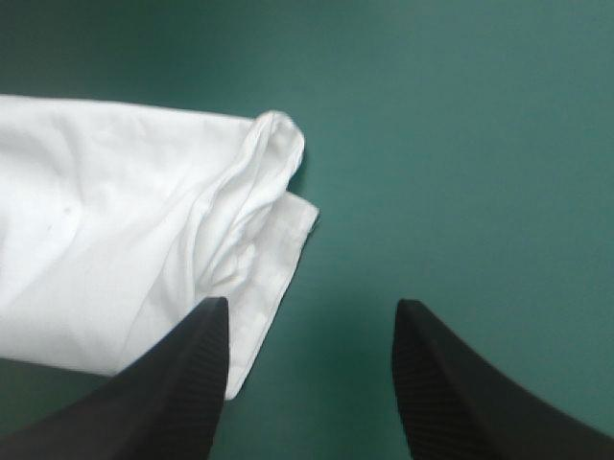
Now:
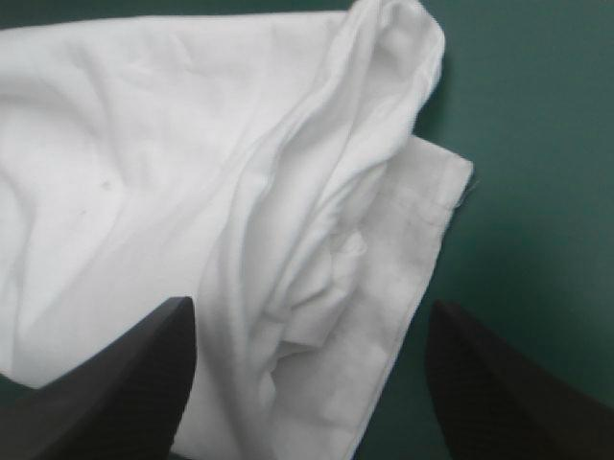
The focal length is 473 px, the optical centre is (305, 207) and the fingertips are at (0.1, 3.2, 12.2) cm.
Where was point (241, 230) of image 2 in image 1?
[191, 231]
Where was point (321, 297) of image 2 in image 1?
[230, 280]
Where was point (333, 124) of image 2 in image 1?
[244, 180]
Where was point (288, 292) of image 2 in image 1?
[212, 275]
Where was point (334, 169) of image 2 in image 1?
[243, 205]
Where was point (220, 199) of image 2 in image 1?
[170, 219]
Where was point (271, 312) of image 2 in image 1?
[201, 286]
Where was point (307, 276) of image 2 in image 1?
[222, 267]
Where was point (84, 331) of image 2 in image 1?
[61, 303]
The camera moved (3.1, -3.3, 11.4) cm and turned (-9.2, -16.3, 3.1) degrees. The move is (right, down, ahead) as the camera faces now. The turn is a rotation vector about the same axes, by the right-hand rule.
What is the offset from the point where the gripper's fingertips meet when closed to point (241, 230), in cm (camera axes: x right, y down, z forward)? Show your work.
Match in image 1: (191, 231)
Lens distortion: small
Corrected for the turn = (191, 231) rotated by (9.2, 16.3, -3.1) degrees = (327, 157)
Disparity in x = 327 - 241 = 86 px
Pixels from centre = 327 - 305 = 22 px
Depth = (focal length * move right - pixels from centre * move ahead) / disparity = (473 * 3.1 - 22 * 11.4) / 86 = (1466.3 - 250.8) / 86 = 1215.5 / 86 = 14.1 cm
Right of the camera = (x - centre x) * depth / focal length = (241 - 305) * 14.1 / 473 = -1.9 cm
Down from the camera = (y - centre y) * depth / focal length = (230 - 207) * 14.1 / 473 = 0.7 cm
Offset = (right, down, depth) - fingertips = (-1.9, 0.7, 14.1) - (0.1, 3.2, 12.2) = (-2.0, -2.5, 1.9) cm
Would the fingertips close on that exact spot? no
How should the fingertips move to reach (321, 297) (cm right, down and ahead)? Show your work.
Match in image 1: (230, 280)
Lens distortion: small
Corrected for the turn = (230, 280) rotated by (9.2, 16.3, -3.1) degrees = (368, 203)
Disparity in y = 203 - 297 = -94 px
Pixels from centre = 203 - 207 = -4 px
Depth = (focal length * move down - pixels from centre * move ahead) / disparity = (473 * (-3.3) - (-4) * 11.4) / (-94) = (-1560.9 - (-45.6)) / (-94) = -1515.3 / (-94) = 16.1 cm
Right of the camera = (x - centre x) * depth / focal length = (321 - 305) * 16.1 / 473 = 0.5 cm
Down from the camera = (y - centre y) * depth / focal length = (297 - 207) * 16.1 / 473 = 3.1 cm
Offset = (right, down, depth) - fingertips = (0.5, 3.1, 16.1) - (0.1, 3.2, 12.2) = (0.4, -0.1, 3.9) cm
Would the fingertips close on that exact spot? no
